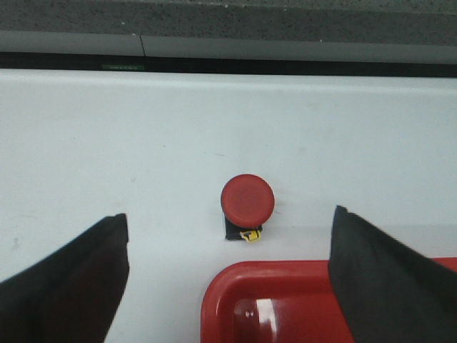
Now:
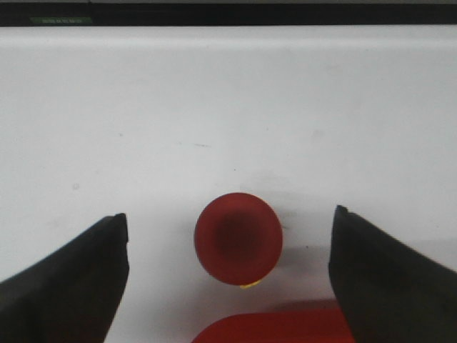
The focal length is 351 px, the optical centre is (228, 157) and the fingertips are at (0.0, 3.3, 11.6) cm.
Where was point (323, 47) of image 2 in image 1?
[306, 90]
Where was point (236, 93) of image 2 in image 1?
[245, 120]
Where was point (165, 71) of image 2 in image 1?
[196, 103]
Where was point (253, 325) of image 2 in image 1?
[253, 266]
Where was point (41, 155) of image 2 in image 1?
[109, 158]
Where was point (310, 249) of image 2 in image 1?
[295, 228]
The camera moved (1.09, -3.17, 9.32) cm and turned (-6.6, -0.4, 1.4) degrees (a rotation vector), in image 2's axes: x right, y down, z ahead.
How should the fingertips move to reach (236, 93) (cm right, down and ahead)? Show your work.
Match in image 1: (245, 120)
Lens distortion: small
With the camera's turn undone = (245, 120) rotated by (6.6, 0.4, -1.4) degrees = (246, 78)
Shift in y = 78 - 93 = -15 px
Pixels from centre = 78 - 157 = -79 px
Depth = (focal length × move down - pixels from centre × move ahead) / shift = (351 × (-3.17) - (-79) × 9.32) / (-15) = (-1112.67 - (-736.28)) / (-15) = -376.39 / (-15) = 25.1 cm
Right of the camera = (x - centre x) × depth / focal length = (236 - 228) × 25.1 / 351 = 0.6 cm
Down from the camera = (y - centre y) × depth / focal length = (93 - 157) × 25.1 / 351 = -4.6 cm
Offset = (right, down, depth) - fingertips = (0.6, -4.6, 25.1) - (0.0, 3.3, 11.6) = (0.6, -7.9, 13.5) cm
Would the fingertips close on that exact spot? no
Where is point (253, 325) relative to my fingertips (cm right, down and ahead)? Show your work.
Match in image 1: (253, 266)
Lens distortion: small
With the camera's turn undone = (253, 266) rotated by (6.6, 0.4, -1.4) degrees = (257, 222)
Shift in y = 222 - 325 = -103 px
Pixels from centre = 222 - 157 = 65 px
Depth = (focal length × move down - pixels from centre × move ahead) / shift = (351 × (-3.17) - 65 × 9.32) / (-103) = (-1112.67 - 605.8) / (-103) = -1718.47 / (-103) = 16.7 cm
Right of the camera = (x - centre x) × depth / focal length = (253 - 228) × 16.7 / 351 = 1.2 cm
Down from the camera = (y - centre y) × depth / focal length = (325 - 157) × 16.7 / 351 = 8.0 cm
Offset = (right, down, depth) - fingertips = (1.2, 8.0, 16.7) - (0.0, 3.3, 11.6) = (1.2, 4.7, 5.1) cm
Would the fingertips close on that exact spot? no
